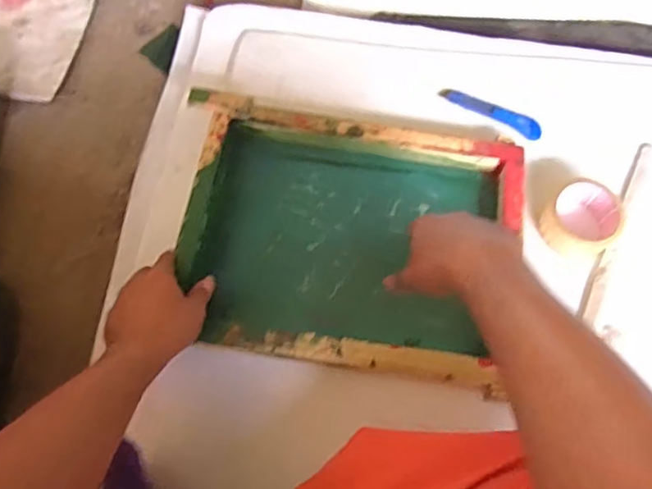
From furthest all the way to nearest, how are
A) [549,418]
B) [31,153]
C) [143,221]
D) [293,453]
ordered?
[31,153] → [143,221] → [293,453] → [549,418]

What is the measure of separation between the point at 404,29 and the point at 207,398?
1.879 feet

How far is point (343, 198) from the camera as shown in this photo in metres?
0.73

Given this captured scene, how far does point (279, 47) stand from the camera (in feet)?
2.68

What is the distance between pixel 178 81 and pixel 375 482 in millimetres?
578

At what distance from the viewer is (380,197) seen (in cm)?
73.8

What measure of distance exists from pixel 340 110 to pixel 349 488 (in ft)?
1.50

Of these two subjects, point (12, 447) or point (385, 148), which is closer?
point (12, 447)

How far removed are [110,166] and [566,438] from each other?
2.329 ft

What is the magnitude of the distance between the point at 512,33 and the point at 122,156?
0.61m

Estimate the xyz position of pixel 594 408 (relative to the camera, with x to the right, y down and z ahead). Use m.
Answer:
(0.142, 0.086, 0.305)

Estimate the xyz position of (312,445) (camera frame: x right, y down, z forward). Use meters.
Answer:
(-0.016, 0.230, 0.677)

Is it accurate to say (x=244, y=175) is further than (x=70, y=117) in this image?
No

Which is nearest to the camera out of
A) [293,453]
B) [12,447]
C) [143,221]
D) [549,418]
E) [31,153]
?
[549,418]

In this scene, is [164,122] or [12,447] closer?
[12,447]

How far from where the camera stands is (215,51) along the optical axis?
820 mm

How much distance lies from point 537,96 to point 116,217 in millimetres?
598

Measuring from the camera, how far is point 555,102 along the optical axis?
796 millimetres

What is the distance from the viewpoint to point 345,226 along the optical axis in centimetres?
72.1

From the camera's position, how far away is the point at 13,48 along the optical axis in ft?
2.84

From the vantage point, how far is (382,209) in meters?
0.73

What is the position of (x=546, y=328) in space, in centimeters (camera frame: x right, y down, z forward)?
(13.5, 5.1, 35.5)

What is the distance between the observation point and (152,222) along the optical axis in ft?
2.42
